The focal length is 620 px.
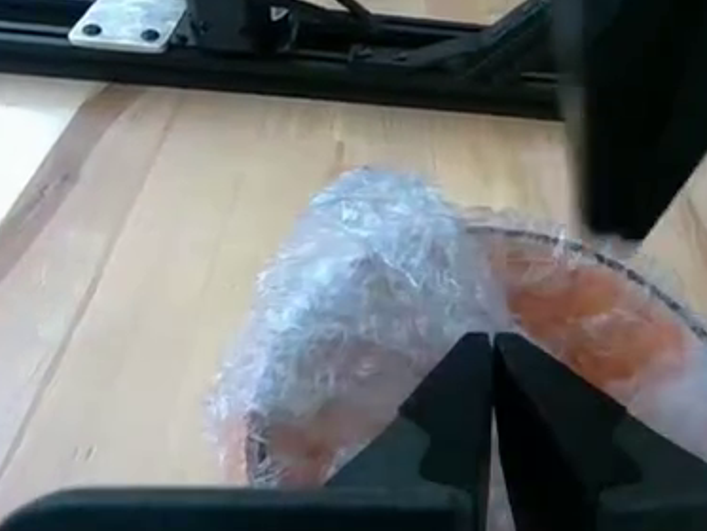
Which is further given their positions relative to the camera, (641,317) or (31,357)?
(31,357)

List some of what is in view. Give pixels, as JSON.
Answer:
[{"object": "bubble-wrapped orange mug", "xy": [489, 323]}]

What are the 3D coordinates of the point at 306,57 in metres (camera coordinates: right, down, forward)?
(-0.026, -0.118, 0.353)

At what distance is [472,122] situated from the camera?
342mm

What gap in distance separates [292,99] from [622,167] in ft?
0.907

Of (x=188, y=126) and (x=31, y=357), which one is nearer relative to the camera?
(x=31, y=357)

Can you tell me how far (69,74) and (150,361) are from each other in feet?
0.675

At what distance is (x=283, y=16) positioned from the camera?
351 millimetres

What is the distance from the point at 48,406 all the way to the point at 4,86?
0.208 metres

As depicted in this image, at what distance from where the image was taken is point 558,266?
12.2cm

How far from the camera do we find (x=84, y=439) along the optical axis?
0.214 m

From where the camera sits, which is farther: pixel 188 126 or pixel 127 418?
pixel 188 126

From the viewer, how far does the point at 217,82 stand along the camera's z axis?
1.153ft

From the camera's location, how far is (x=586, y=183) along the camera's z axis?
9.9cm

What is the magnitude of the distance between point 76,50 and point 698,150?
0.349 meters

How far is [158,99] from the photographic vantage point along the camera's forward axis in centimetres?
34.4

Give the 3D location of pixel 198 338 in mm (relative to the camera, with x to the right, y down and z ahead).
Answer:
(-57, 27, 242)

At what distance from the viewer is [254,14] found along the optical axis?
333mm
